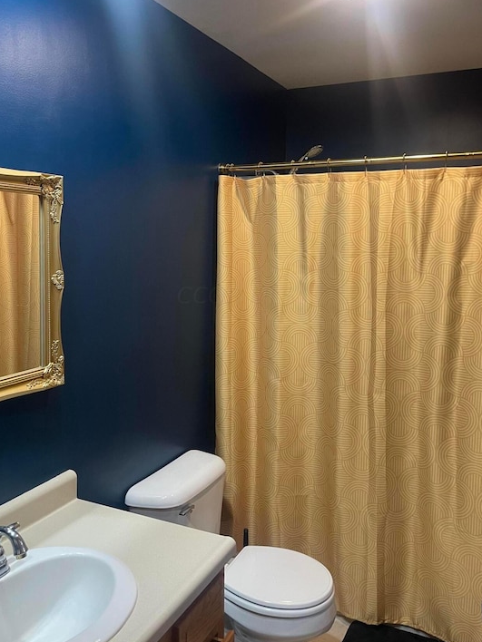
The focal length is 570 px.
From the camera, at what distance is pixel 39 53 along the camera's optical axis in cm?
147

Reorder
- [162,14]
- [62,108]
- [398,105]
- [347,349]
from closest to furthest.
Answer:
[62,108], [162,14], [347,349], [398,105]

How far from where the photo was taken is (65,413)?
1.66 metres

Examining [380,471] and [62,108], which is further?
[380,471]

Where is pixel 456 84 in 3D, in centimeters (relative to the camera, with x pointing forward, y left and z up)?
(269, -103, 113)

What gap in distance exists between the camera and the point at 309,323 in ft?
7.74

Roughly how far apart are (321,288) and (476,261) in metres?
0.59

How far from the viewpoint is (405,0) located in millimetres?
1853

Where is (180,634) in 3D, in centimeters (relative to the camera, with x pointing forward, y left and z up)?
(132, 14, -71)

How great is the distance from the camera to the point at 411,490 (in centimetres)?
231

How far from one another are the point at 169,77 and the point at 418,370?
4.73 ft

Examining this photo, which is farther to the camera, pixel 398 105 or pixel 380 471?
pixel 398 105

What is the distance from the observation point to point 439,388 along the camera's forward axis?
7.23ft

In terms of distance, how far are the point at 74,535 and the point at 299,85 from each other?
2410 mm

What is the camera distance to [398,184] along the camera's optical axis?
7.07 ft

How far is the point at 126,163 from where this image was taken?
183 centimetres

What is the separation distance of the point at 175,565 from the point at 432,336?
1298 millimetres

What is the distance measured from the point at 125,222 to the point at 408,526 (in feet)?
5.35

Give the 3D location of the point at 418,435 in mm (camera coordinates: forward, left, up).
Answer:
(2271, -698, -449)

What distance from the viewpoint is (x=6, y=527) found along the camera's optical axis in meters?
1.30

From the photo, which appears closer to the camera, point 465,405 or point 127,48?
point 127,48

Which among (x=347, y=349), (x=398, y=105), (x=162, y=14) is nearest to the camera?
(x=162, y=14)

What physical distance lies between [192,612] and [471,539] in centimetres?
133
